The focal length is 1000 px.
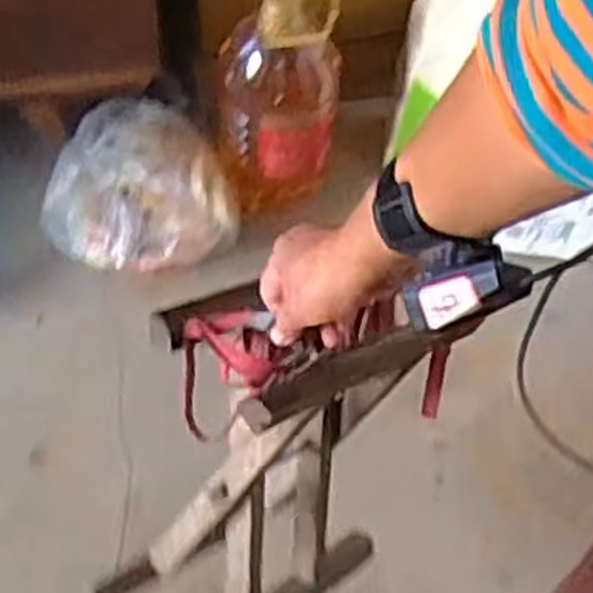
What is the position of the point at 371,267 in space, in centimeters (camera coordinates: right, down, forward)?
(4.5, -1.8, 59.3)

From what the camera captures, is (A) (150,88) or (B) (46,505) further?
(A) (150,88)

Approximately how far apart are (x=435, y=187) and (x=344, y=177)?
946 mm

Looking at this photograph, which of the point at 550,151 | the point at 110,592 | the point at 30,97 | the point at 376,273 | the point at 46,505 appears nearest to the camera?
the point at 550,151

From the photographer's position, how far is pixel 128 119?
1311mm

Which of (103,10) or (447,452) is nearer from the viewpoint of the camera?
(447,452)

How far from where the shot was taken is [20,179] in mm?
1393

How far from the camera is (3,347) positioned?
1303 millimetres

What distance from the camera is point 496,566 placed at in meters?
1.181

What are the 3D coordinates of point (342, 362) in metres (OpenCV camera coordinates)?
(0.035, 0.049, 0.756)

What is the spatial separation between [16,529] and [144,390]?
0.708 ft

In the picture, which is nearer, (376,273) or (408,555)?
(376,273)

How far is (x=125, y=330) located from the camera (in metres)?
1.313

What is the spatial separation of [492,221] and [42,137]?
0.980 m

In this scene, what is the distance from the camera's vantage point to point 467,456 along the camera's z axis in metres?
1.241

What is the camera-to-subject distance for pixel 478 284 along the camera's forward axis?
0.530 metres

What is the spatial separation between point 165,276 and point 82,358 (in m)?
0.148

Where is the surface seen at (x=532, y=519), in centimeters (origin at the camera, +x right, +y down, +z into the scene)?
(28.6, 27.0, 122.5)

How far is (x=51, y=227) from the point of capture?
4.461ft

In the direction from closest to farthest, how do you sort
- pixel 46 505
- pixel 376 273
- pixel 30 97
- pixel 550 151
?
pixel 550 151, pixel 376 273, pixel 46 505, pixel 30 97

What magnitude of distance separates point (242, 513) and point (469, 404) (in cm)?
43.3

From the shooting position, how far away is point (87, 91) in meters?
1.350

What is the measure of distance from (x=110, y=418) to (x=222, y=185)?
0.338 metres
